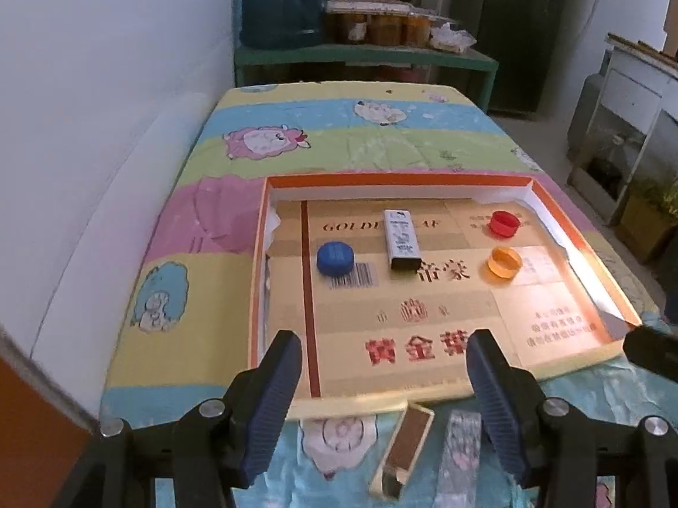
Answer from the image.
Operator: The blue cap — how wide is it in reality, in inches? Roughly is fine.
Robot: Approx. 1 in.
Operator: Find the depth of the shallow orange-rimmed cardboard tray. Answer in inches. Roughly is fine.
Robot: Approx. 10 in.
Operator: Please report the distance between the lens and the blue cap. Answer in inches. Roughly is fine.
Robot: Approx. 11 in.
